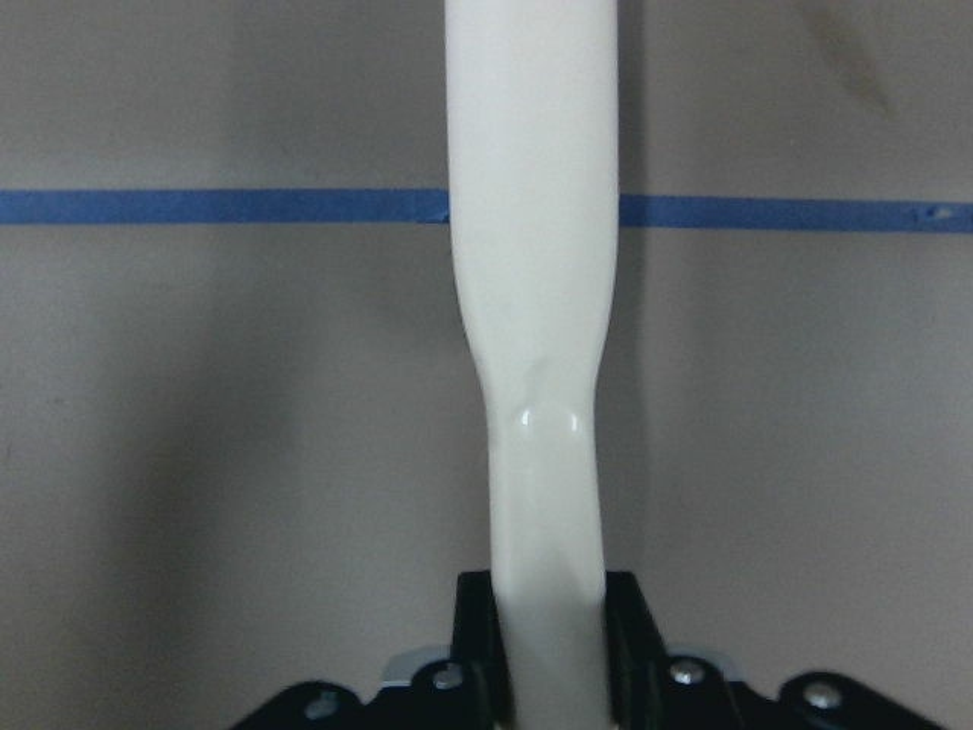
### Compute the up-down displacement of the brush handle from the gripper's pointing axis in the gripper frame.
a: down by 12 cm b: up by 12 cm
b

